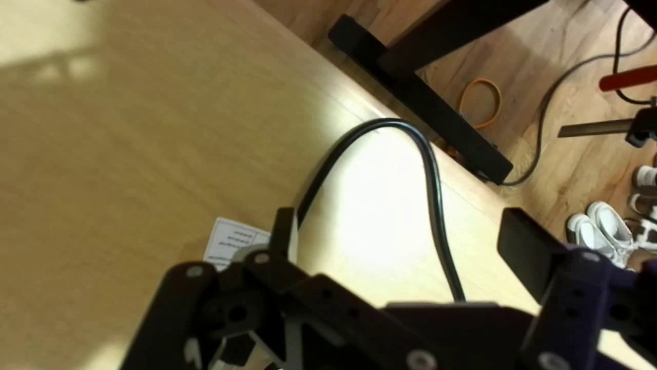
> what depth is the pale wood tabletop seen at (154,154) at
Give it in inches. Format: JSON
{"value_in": 10.8}
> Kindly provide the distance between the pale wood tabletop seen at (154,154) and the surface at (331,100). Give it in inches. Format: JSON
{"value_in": 5.4}
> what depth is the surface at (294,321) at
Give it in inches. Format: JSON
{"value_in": 3.7}
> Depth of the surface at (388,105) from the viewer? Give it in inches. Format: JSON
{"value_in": 43.2}
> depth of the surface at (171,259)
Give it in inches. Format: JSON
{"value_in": 11.1}
